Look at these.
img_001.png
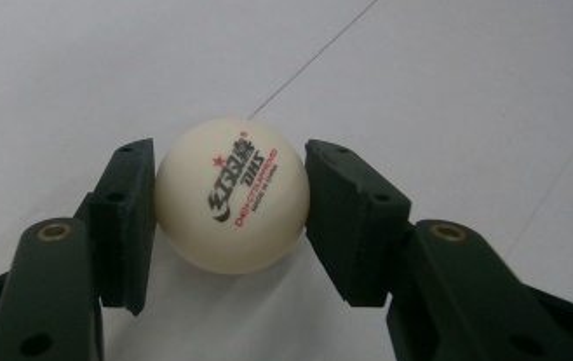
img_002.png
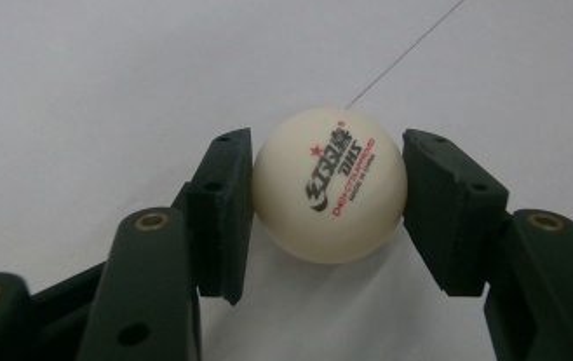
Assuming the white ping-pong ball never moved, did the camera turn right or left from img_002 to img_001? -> right
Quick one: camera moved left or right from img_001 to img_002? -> left
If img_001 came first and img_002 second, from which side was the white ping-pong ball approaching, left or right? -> left
